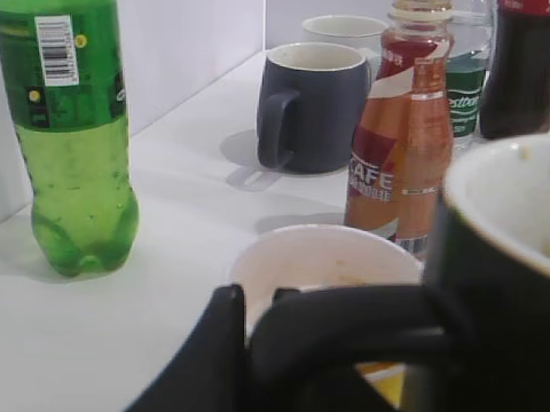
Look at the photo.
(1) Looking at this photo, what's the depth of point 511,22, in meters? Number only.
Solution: 0.461
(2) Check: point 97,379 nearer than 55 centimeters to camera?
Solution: Yes
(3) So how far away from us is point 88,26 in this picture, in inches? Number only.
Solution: 10.4
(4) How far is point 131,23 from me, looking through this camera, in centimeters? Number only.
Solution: 46.9
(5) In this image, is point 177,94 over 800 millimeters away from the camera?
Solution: No
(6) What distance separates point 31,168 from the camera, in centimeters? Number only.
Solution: 29.3
